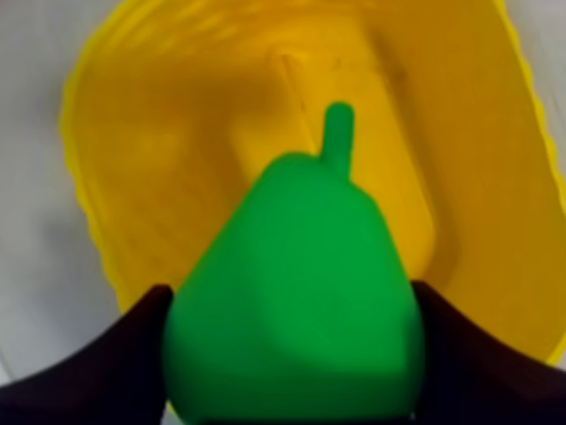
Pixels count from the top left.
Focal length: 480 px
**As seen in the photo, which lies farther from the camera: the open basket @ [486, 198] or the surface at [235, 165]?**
surface at [235, 165]

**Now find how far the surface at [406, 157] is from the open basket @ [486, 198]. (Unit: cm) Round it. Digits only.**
6

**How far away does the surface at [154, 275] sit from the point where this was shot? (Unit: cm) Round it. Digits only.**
22

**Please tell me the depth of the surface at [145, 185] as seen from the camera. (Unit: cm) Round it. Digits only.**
23

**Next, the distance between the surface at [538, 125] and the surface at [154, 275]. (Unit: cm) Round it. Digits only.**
18

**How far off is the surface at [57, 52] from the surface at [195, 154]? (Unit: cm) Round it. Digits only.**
14

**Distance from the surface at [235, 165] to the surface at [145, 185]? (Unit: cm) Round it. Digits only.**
6

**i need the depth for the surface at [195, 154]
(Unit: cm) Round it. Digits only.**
26

